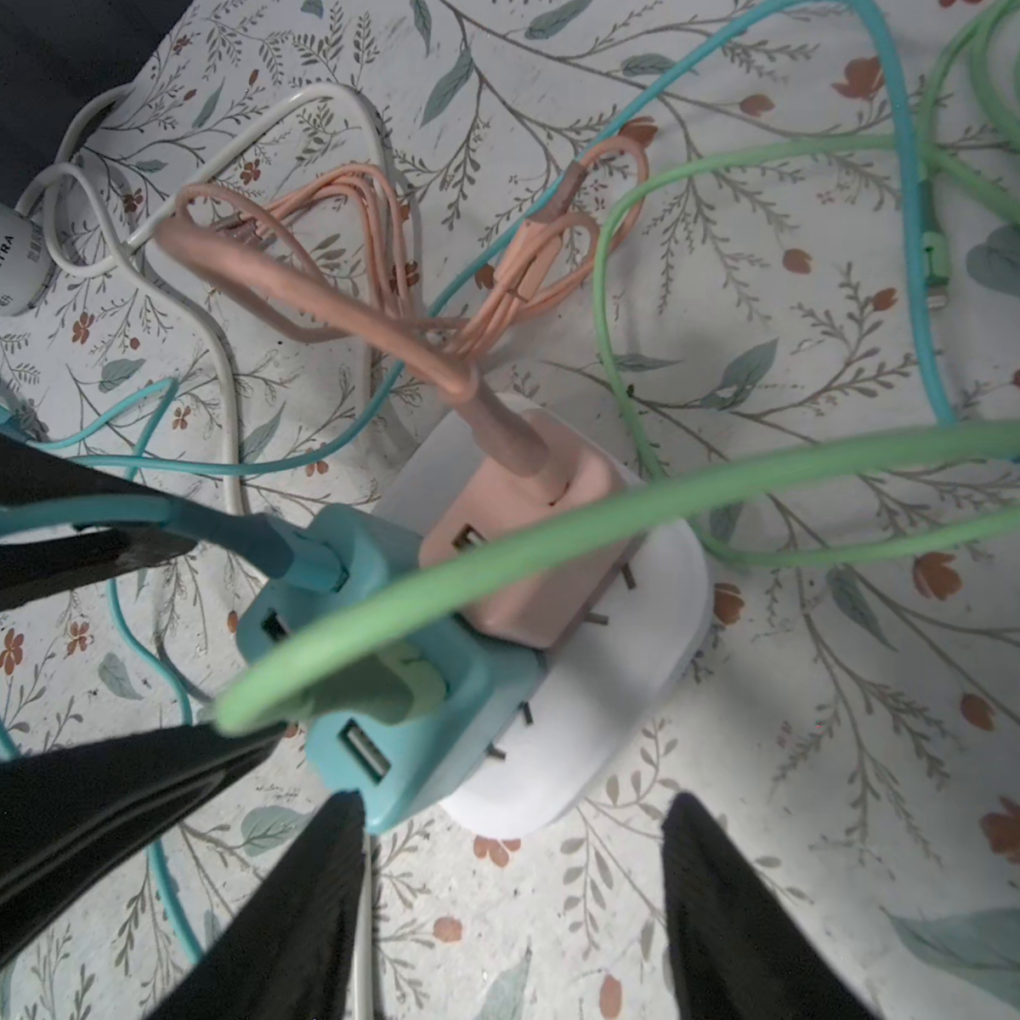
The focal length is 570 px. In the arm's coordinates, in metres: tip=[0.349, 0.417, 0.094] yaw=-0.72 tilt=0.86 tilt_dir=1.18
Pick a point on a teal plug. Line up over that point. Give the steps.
Teal plug: pixel (409, 716)
Going straight down, the gripper lands at: (581, 786)
Gap right in the image ≈ -0.015 m
Gap up in the image ≈ 0.016 m
Image right, in the arm's axes = (cos(yaw), sin(yaw)) = (cos(-0.72), sin(-0.72)) = (0.752, -0.659)
Image up, in the arm's axes = (-sin(yaw), cos(yaw)) = (0.659, 0.752)
Move = gap right × image right + gap up × image up = -0.015 × (0.752, -0.659) + 0.016 × (0.659, 0.752) = (-0.001, 0.022) m
Target = tip + move = (0.349, 0.417) + (-0.001, 0.022) = (0.348, 0.439) m
Length of the move = √((-0.001)² + 0.022²) = 0.022 m
Lined up already (within 0.02 m)? 0.022 ≥ 0.02, so no
